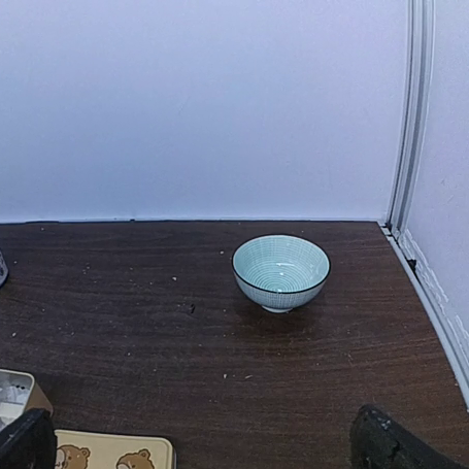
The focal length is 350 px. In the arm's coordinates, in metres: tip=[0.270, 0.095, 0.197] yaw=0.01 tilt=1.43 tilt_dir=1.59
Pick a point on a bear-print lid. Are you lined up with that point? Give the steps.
Bear-print lid: pixel (95, 464)
Where the gripper would land if lowered straight down: below the image
Error right in the image ≈ -0.099 m
Error up in the image ≈ 0.062 m
Image right, in the arm's axes = (cos(yaw), sin(yaw)) = (cos(0.01), sin(0.01)) = (1.000, 0.010)
Image up, in the arm's axes = (-sin(yaw), cos(yaw)) = (-0.010, 1.000)
Move = error right * image right + error up * image up = -0.099 * (1.000, 0.010) + 0.062 * (-0.010, 1.000) = (-0.100, 0.061) m
Target = tip + move = (0.270, 0.095) + (-0.100, 0.061) = (0.170, 0.156) m
Length of the move = sqrt((-0.100)^2 + 0.061^2) = 0.117 m
Lined up (within 0.02 m)? 0.117 >= 0.02, so no
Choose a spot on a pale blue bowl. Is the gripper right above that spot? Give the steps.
Pale blue bowl: pixel (280, 270)
Where the gripper would land if lowered straight down: below the image
Error right in the image ≈ 0.091 m
Error up in the image ≈ 0.293 m
Image right, in the arm's axes = (cos(yaw), sin(yaw)) = (cos(0.01), sin(0.01)) = (1.000, 0.010)
Image up, in the arm's axes = (-sin(yaw), cos(yaw)) = (-0.010, 1.000)
Move = error right * image right + error up * image up = 0.091 * (1.000, 0.010) + 0.293 * (-0.010, 1.000) = (0.088, 0.294) m
Target = tip + move = (0.270, 0.095) + (0.088, 0.294) = (0.358, 0.389) m
Length of the move = sqrt(0.088^2 + 0.294^2) = 0.307 m
Lined up (within 0.02 m)? 0.307 >= 0.02, so no
